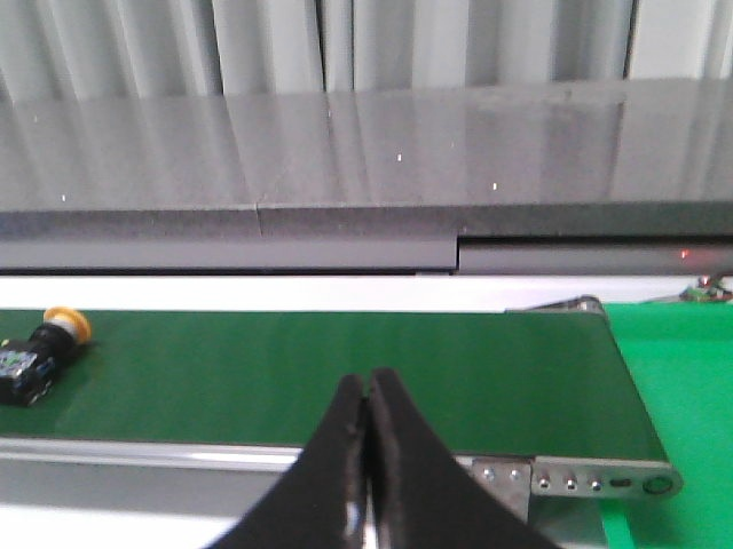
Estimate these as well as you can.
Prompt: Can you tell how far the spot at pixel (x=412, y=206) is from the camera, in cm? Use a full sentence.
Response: The distance between the lens and the spot at pixel (x=412, y=206) is 59.2 cm.

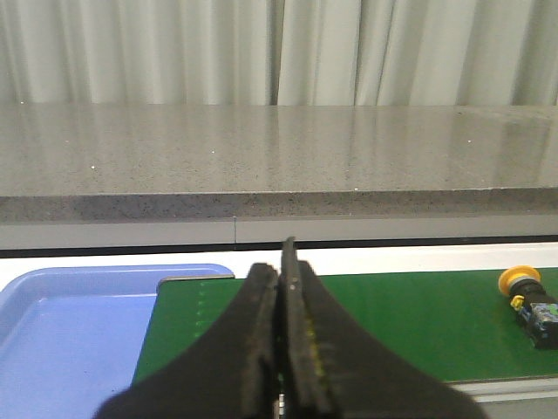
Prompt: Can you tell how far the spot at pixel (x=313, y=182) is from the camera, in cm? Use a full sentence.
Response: The distance between the lens and the spot at pixel (x=313, y=182) is 63.7 cm.

